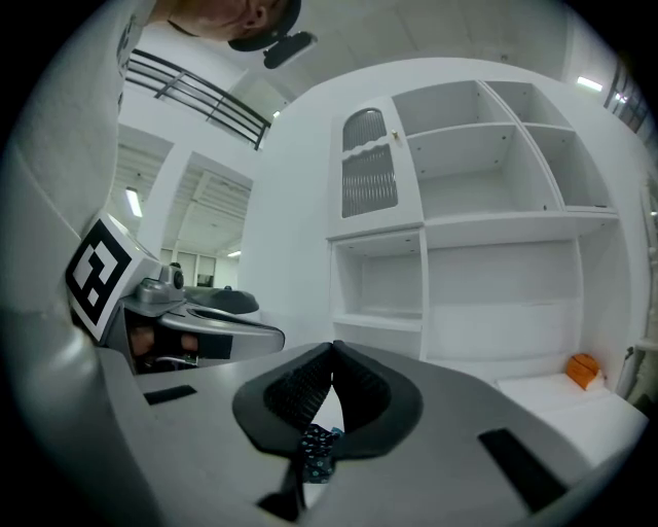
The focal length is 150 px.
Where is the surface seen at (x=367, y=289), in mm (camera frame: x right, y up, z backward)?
(162, -111, -662)

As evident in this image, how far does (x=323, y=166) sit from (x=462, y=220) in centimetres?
96.5

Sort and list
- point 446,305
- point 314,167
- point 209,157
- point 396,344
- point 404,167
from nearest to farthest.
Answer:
point 404,167, point 446,305, point 396,344, point 314,167, point 209,157

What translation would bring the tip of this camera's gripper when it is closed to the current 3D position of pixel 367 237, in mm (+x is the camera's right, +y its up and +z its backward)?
(115, 132, -334)

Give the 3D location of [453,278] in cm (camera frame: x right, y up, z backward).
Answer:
(45.7, -5.2, -48.5)

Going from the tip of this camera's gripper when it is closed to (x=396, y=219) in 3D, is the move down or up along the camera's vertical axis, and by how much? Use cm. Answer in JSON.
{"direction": "up", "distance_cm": 17.1}

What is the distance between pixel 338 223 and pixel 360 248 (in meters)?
0.117

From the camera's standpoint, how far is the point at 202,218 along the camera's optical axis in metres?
2.830

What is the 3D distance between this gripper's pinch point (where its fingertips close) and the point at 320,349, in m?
0.014

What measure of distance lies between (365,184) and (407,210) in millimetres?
170

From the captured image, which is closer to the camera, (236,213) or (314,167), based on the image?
(314,167)

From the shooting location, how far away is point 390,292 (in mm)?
606

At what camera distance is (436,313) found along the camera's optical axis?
50.2 centimetres

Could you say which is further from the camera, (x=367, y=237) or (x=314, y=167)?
(x=314, y=167)

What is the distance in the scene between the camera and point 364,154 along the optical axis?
1.561 feet

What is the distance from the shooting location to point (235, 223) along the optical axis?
125.80 inches

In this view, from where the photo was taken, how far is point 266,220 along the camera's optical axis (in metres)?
1.314

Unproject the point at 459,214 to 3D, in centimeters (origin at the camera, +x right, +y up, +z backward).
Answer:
(50.8, 19.7, -49.4)

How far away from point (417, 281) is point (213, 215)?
3.758 m

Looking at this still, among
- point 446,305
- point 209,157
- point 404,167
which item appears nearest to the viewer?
point 404,167

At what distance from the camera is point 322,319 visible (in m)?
0.809

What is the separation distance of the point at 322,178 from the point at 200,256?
569.0 centimetres

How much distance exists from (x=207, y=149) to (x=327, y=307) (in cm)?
207.8

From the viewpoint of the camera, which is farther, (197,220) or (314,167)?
(197,220)

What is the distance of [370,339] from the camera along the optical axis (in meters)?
0.626

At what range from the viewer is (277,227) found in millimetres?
1188

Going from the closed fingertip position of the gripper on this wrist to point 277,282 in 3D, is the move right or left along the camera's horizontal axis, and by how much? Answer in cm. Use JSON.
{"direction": "left", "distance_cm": 38.0}
